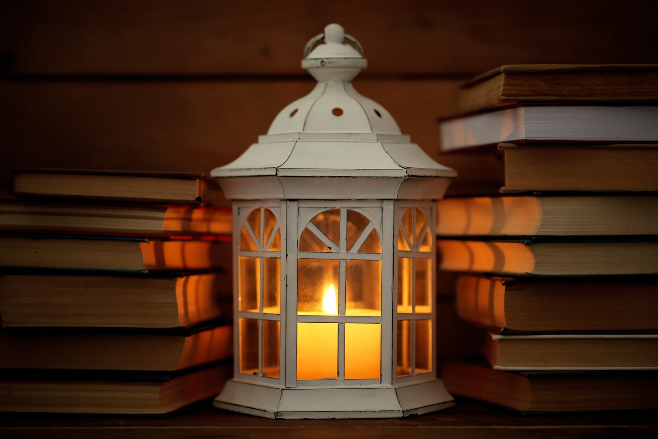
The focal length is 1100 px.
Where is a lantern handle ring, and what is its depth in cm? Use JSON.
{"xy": [323, 37], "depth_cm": 92.9}
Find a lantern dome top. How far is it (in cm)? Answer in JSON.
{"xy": [335, 140], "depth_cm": 88.0}
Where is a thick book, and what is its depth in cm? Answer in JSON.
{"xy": [115, 186], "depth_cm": 86.9}
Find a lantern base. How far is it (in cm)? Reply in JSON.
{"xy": [334, 401], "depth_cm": 85.7}
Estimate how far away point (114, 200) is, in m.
0.873
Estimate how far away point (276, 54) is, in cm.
102.3
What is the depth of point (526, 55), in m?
1.022
